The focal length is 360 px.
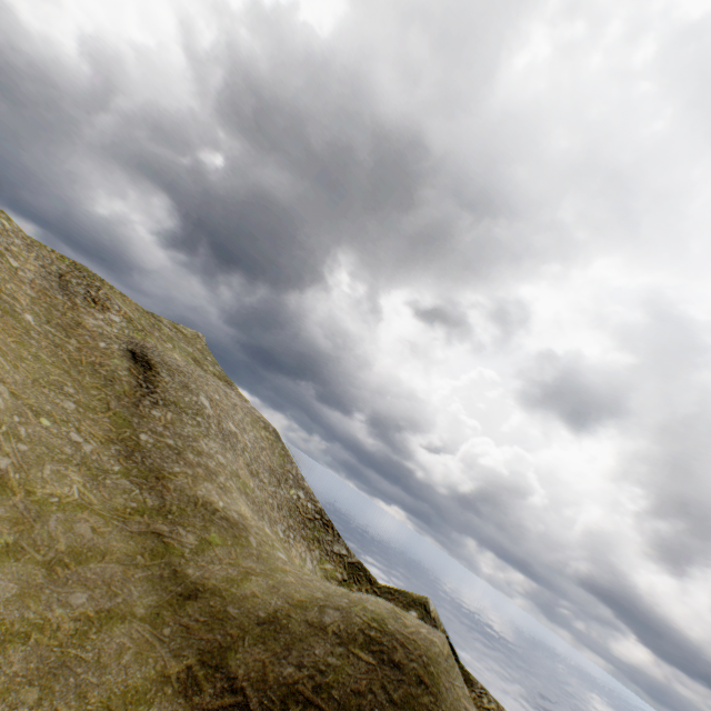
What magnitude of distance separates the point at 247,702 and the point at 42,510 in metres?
11.1

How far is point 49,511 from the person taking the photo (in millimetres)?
15008

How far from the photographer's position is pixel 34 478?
15.7 meters

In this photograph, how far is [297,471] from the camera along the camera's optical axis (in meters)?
48.8

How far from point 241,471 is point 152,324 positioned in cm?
2812

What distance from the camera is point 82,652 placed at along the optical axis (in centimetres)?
1138

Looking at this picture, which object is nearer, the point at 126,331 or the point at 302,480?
the point at 126,331

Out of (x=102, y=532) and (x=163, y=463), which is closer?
(x=102, y=532)

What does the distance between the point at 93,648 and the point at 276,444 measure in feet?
128

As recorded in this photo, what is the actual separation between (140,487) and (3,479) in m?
7.15

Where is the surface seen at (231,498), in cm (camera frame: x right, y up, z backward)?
(-923, -1064, -2650)

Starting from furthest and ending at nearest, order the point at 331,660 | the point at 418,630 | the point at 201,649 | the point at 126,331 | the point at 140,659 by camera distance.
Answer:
the point at 126,331, the point at 418,630, the point at 331,660, the point at 201,649, the point at 140,659

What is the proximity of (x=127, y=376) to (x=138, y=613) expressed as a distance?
2162cm

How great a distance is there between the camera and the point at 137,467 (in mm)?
21969

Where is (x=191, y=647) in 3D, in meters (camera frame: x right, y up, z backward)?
(-6.20, -11.03, -13.45)

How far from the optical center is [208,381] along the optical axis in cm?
4234

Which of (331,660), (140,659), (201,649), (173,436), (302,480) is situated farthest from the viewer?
(302,480)

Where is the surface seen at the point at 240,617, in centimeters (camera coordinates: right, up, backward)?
(-499, -1136, -1544)

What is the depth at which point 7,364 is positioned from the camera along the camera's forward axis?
1925 cm

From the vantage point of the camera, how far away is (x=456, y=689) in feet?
53.1

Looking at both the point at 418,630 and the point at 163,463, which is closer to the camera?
the point at 418,630

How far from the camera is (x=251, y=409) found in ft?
183

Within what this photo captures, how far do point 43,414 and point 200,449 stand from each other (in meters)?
11.6
